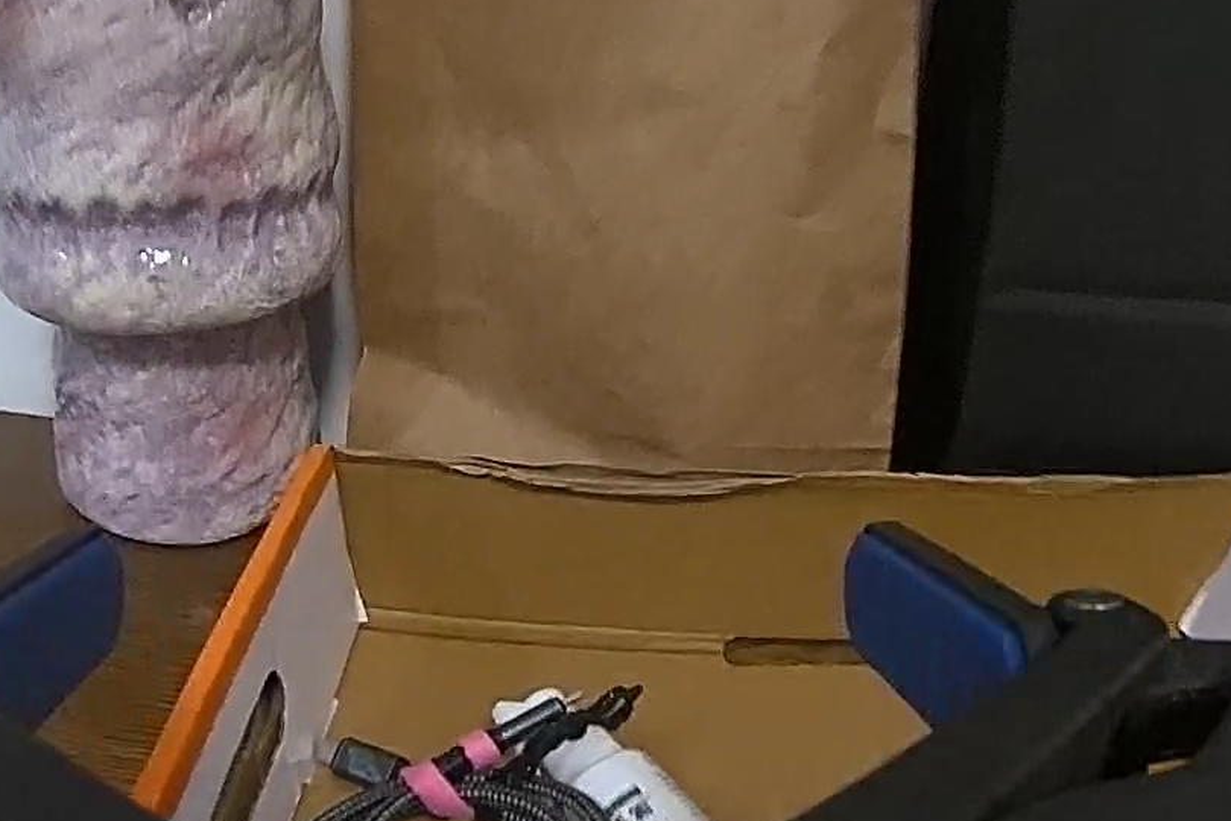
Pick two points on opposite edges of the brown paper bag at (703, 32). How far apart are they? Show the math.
Real size ≈ 20.5 cm
Endpoints: (351, 27), (915, 36)
Size in the image = sqrt((915 - 351)^2 + (36 - 27)^2) = 564 px
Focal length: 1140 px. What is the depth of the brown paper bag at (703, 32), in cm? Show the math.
Depth = focal length * real size / size in the image = 1140 * 20.5 / 564 = 41.4 cm
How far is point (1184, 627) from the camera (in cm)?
33.7
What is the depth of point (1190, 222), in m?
0.319
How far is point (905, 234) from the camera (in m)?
0.381
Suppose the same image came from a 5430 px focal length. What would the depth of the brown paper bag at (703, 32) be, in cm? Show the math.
Depth = focal length * real size / size in the image = 5430 * 20.5 / 564 = 197.4 cm
